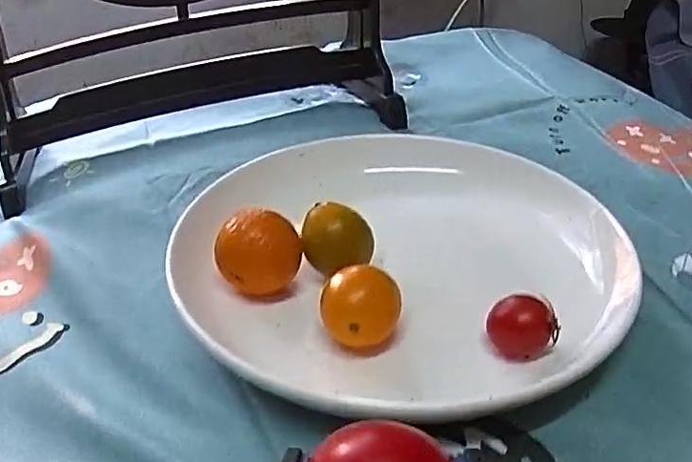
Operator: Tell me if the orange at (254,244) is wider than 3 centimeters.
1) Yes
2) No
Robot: 1
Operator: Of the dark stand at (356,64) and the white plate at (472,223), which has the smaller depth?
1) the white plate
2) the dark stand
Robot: 1
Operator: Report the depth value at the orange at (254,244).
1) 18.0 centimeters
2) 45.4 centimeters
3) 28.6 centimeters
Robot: 3
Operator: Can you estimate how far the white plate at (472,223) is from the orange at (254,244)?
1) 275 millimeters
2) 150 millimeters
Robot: 2
